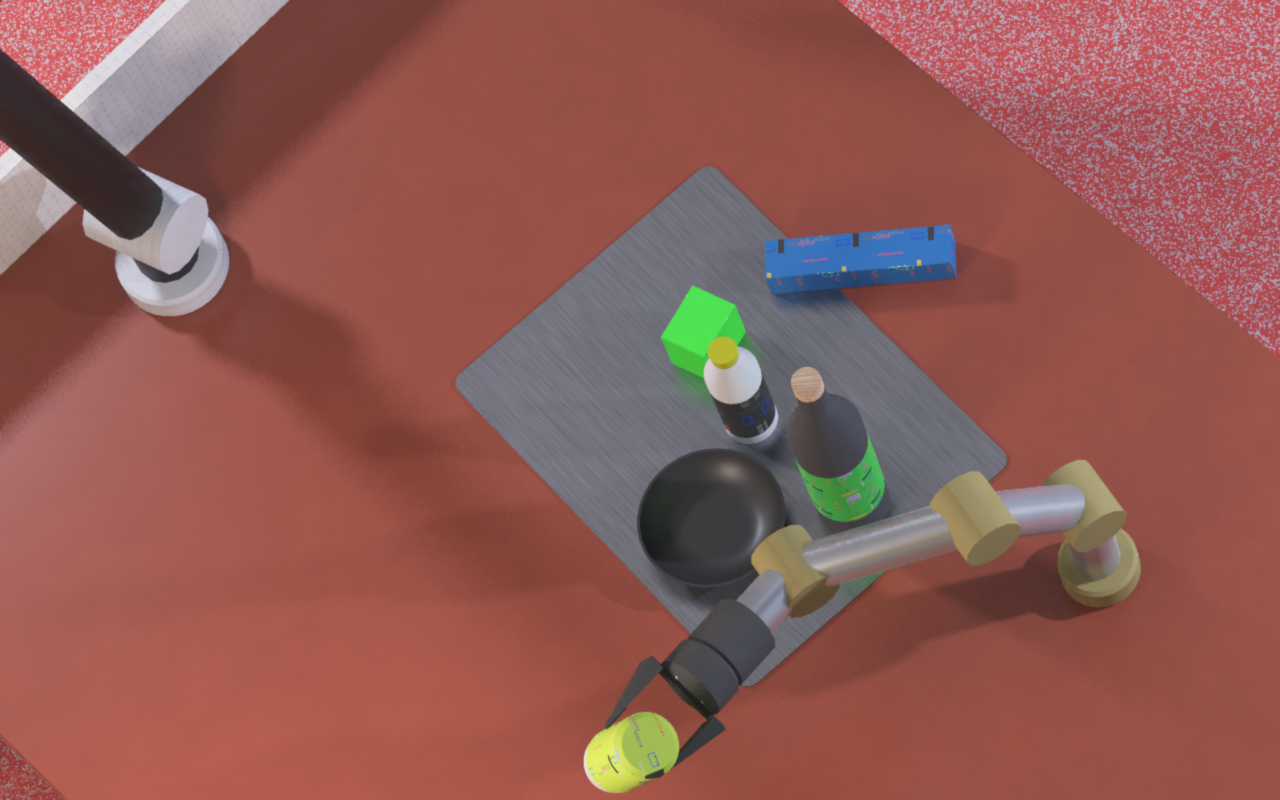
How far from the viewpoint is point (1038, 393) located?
5.630 m

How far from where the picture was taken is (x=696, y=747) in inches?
207.49

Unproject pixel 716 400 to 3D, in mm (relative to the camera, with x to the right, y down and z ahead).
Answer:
(77, 1, 5584)

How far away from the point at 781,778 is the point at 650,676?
29.8cm

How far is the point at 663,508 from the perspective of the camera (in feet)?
18.501

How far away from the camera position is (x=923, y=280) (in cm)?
570.1

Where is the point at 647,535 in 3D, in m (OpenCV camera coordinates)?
(0.008, 0.138, 5.619)

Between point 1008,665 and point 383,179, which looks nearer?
point 1008,665

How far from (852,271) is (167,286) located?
0.733m

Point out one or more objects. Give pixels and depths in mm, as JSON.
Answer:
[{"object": "jar", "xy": [631, 753], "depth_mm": 5199}, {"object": "box", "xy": [860, 259], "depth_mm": 5683}]

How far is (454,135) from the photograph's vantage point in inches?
231.50

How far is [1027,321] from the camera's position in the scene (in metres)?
5.665

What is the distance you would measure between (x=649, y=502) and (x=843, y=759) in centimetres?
34.3

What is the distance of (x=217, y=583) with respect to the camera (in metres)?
5.716

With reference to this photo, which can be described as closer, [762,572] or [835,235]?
[762,572]

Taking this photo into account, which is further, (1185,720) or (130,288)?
(130,288)

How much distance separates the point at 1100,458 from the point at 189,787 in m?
0.985

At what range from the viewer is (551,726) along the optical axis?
18.306ft
